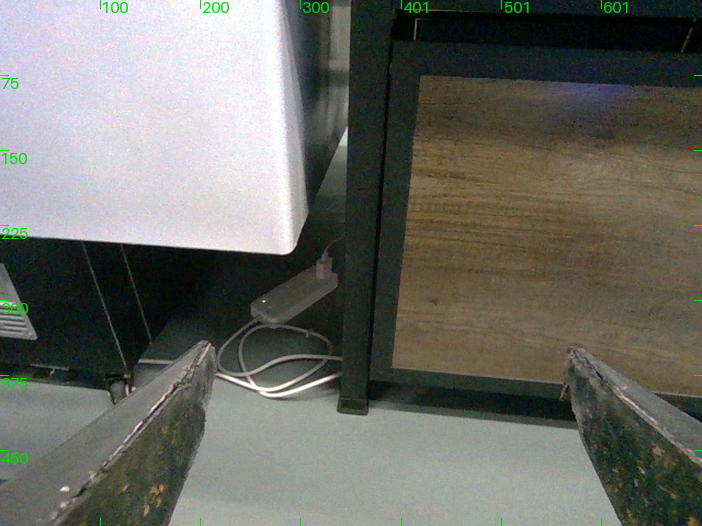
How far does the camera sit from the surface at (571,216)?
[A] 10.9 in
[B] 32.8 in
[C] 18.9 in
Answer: C
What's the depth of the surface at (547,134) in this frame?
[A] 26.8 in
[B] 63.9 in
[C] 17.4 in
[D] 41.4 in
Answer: C
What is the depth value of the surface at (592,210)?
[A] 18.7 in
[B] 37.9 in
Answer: A
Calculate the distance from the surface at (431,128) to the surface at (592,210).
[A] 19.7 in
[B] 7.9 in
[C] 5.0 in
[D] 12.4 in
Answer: B
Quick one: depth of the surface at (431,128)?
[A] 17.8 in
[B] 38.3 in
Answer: A
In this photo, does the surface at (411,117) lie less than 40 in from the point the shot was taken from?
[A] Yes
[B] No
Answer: A
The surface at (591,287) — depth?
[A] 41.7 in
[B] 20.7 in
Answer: B
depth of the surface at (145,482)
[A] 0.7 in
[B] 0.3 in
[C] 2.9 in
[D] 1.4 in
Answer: C
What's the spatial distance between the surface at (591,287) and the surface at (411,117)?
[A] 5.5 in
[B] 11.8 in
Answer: B
